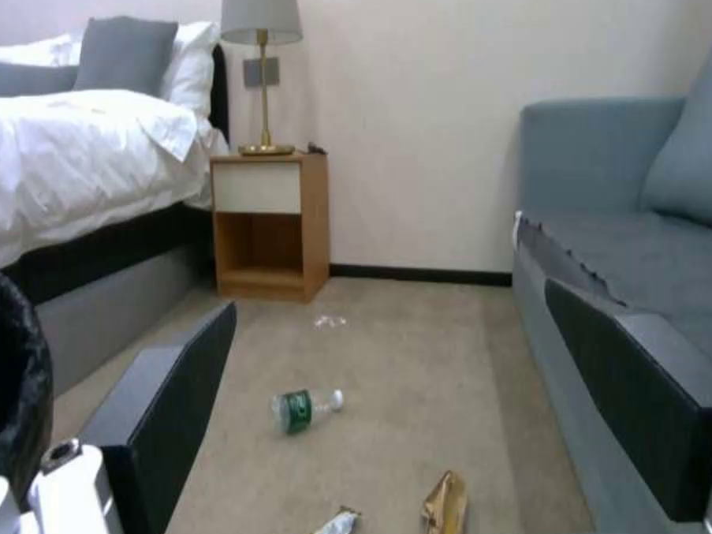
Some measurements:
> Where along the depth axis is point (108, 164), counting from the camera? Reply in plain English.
Measured from the camera, point (108, 164) is 109.8 cm away.
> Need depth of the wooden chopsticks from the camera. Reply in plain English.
I can't tell, because I don't see any wooden chopsticks.
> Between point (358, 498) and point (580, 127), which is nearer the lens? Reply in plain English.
Out of point (580, 127) and point (358, 498), closest to the camera is point (358, 498).
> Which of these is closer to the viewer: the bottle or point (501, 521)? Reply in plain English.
When the bottle and point (501, 521) are compared by distance to the camera, the closer is point (501, 521).
